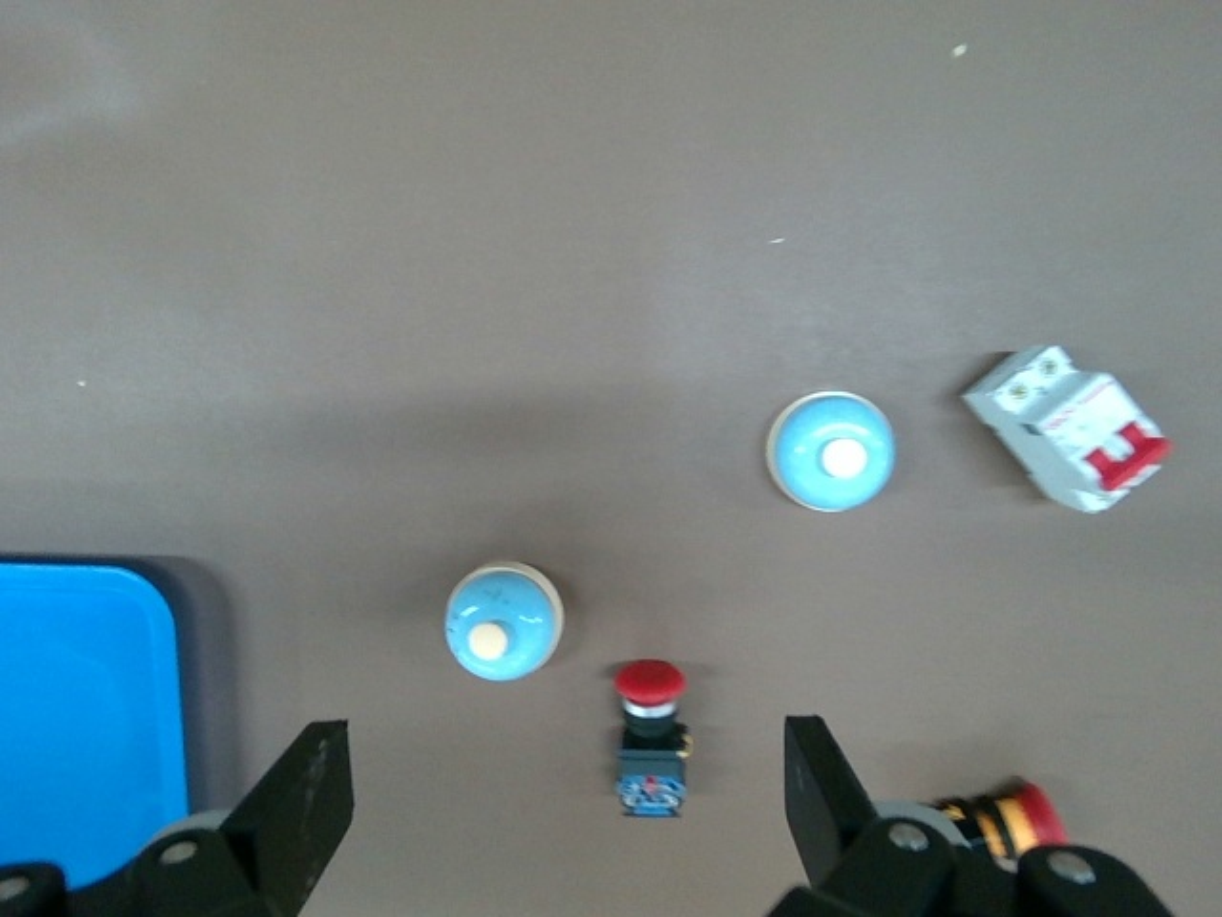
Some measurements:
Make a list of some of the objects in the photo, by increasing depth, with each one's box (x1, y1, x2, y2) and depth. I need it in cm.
- white circuit breaker: [962, 346, 1172, 512], 32.4 cm
- blue round knob: [768, 392, 895, 512], 35.8 cm
- blue round knob: [445, 562, 563, 680], 38.5 cm
- blue plastic tray: [0, 564, 187, 886], 45.2 cm

